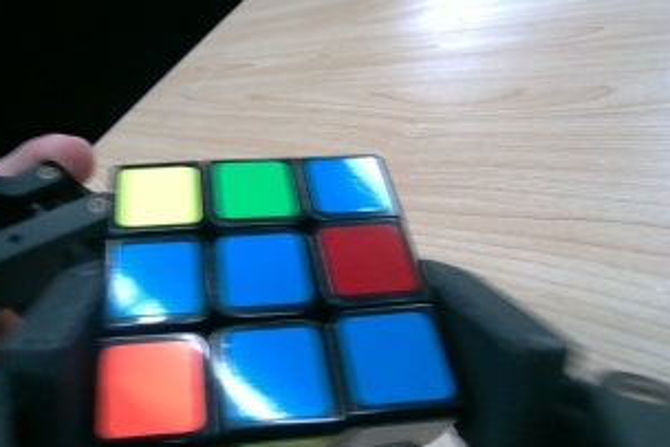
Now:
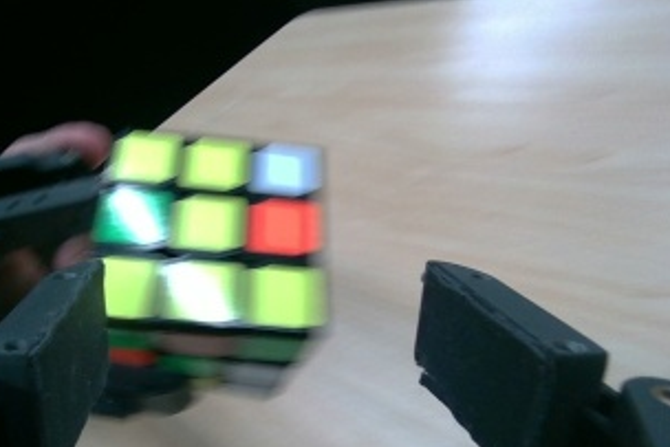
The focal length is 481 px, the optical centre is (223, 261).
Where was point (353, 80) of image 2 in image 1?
[325, 45]
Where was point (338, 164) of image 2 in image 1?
[325, 130]
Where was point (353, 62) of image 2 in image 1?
[322, 27]
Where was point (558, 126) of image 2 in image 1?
[550, 66]
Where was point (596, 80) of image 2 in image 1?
[579, 16]
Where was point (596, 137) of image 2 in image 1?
[592, 72]
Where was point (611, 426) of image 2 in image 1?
on the gripper
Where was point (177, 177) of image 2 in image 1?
moved
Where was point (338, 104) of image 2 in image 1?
[314, 71]
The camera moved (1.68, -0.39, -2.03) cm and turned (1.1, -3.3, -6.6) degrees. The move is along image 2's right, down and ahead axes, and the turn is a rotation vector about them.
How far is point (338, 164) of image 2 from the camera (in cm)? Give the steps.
Same point in image 1: (325, 130)
Lens distortion: small
With the camera's turn undone = (325, 130) rotated by (-1.1, 3.3, 6.6) degrees = (368, 152)
Shift in x = 368 − 338 = 30 px
Pixels from centre = 368 − 223 = 145 px
Depth = (focal length × move right − pixels from centre × move ahead) ÷ shift = (481 × 1.68 − 145 × (-2.03)) ÷ 30 = (808.08 − (-294.35)) ÷ 30 = 1102.43 ÷ 30 = 36.7 cm
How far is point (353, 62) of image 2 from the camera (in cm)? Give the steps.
Same point in image 1: (322, 27)
Lens distortion: small
With the camera's turn undone = (322, 27) rotated by (-1.1, 3.3, 6.6) degrees = (376, 49)
Shift in x = 376 − 353 = 23 px
Pixels from centre = 376 − 223 = 153 px
Depth = (focal length × move right − pixels from centre × move ahead) ÷ shift = (481 × 1.68 − 153 × (-2.03)) ÷ 23 = (808.08 − (-310.59)) ÷ 23 = 1118.67 ÷ 23 = 48.6 cm
